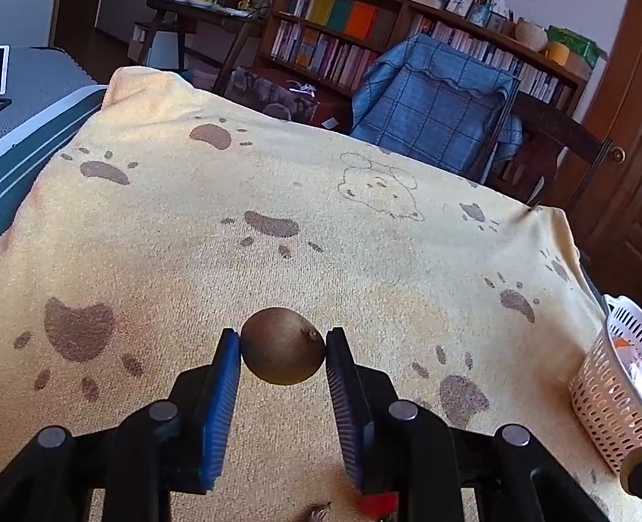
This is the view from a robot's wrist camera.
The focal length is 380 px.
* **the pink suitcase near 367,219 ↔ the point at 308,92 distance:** not in this picture
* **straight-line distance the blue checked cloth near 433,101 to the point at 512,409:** 1.249m
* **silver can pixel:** can't see any silver can
